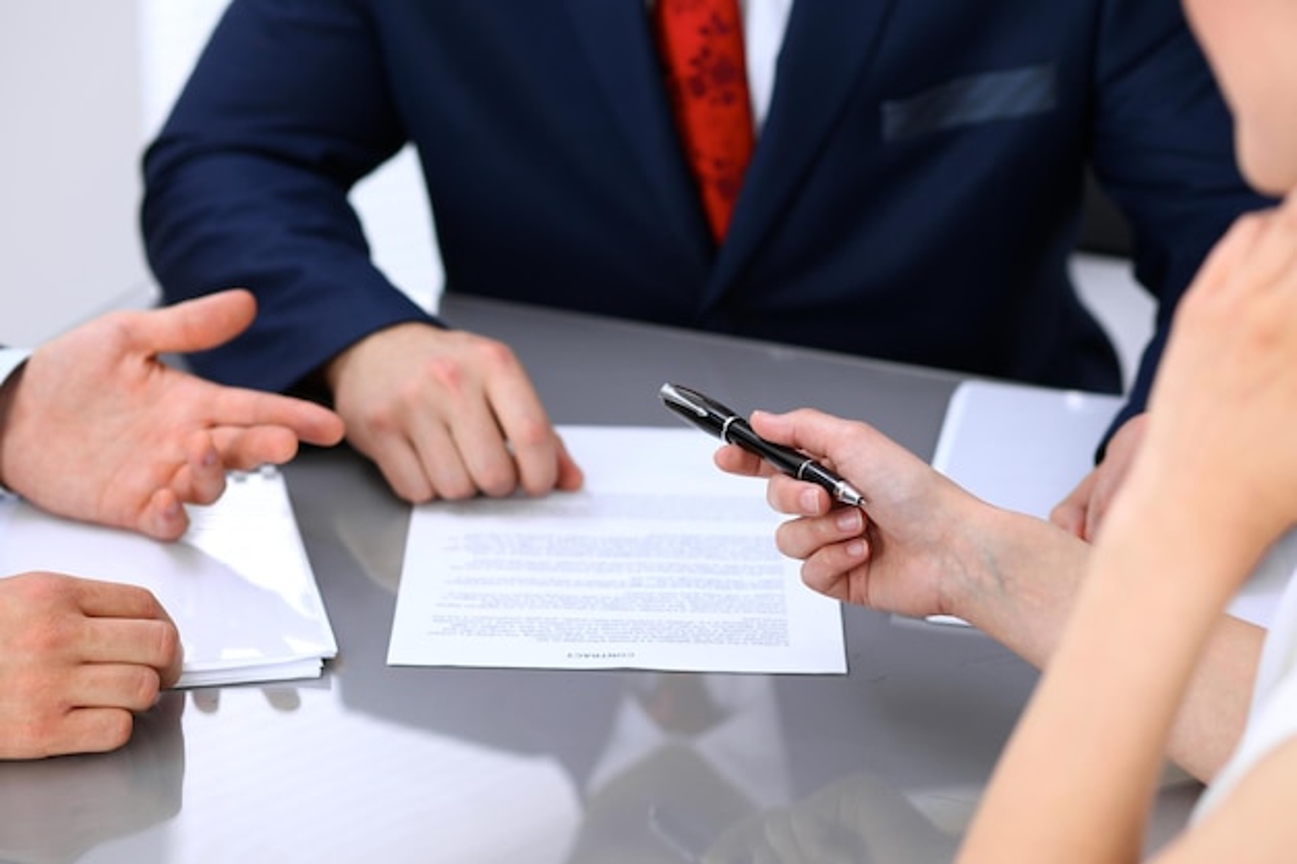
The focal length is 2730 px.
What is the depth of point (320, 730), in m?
1.17
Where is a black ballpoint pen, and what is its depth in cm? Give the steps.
Pixel: (755, 442)
Endpoints: (661, 388), (865, 502)
Apparent size = √((865 - 661)² + (502 - 388)²) = 234 px
Real size ≈ 10.7 cm
Distance from the camera = focal length × real size / apparent size = 2730 × 10.7 / 234 = 124.8 cm
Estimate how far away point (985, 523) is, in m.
1.19
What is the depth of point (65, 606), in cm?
117.2
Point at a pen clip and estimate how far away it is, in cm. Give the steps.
Pixel: (697, 409)
Endpoints: (661, 388), (728, 423)
Apparent size = √((728 - 661)² + (423 - 388)²) = 76 px
Real size ≈ 3.5 cm
Distance from the camera = focal length × real size / apparent size = 2730 × 3.5 / 76 = 125.7 cm
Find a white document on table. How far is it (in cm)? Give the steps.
Pixel: (616, 572)
Endpoints: (405, 572), (836, 601)
Apparent size = √((836 - 405)² + (601 - 572)²) = 432 px
Real size ≈ 20.1 cm
Distance from the camera = focal length × real size / apparent size = 2730 × 20.1 / 432 = 127.0 cm
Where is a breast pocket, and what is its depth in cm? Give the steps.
Pixel: (972, 102)
Endpoints: (883, 123), (1057, 83)
Apparent size = √((1057 - 883)² + (123 - 83)²) = 179 px
Real size ≈ 10.4 cm
Distance from the camera = focal length × real size / apparent size = 2730 × 10.4 / 179 = 158.6 cm
